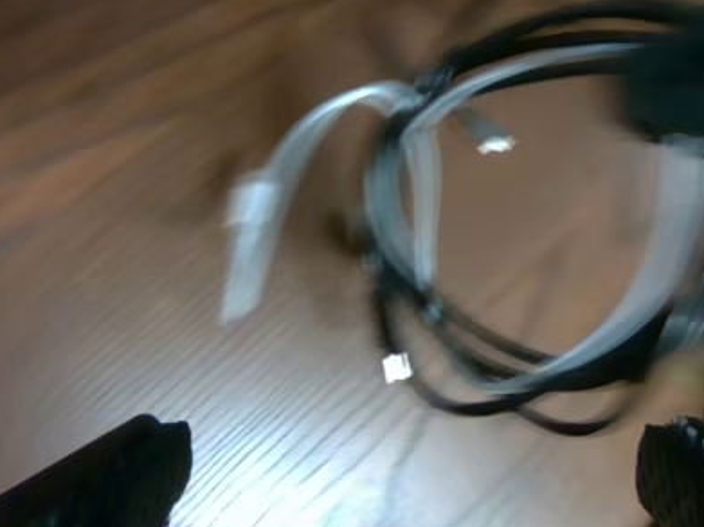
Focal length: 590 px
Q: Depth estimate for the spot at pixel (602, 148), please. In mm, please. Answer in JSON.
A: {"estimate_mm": 358}
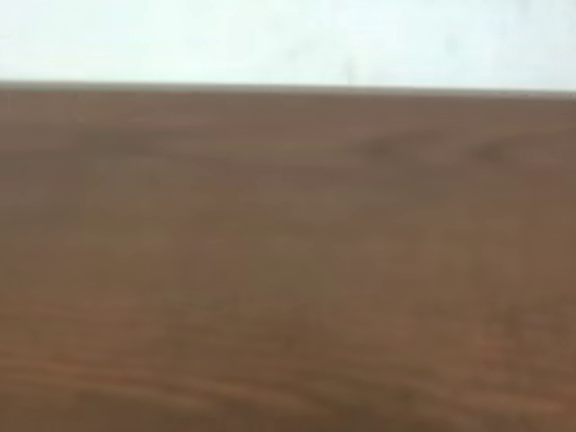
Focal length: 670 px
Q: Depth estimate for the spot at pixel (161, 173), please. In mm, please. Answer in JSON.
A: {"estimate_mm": 522}
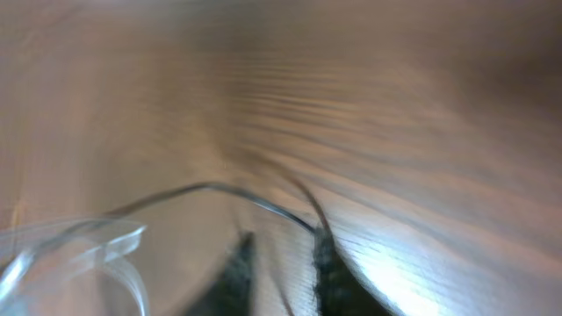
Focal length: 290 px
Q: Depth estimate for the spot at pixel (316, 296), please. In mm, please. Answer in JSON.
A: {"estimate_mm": 221}
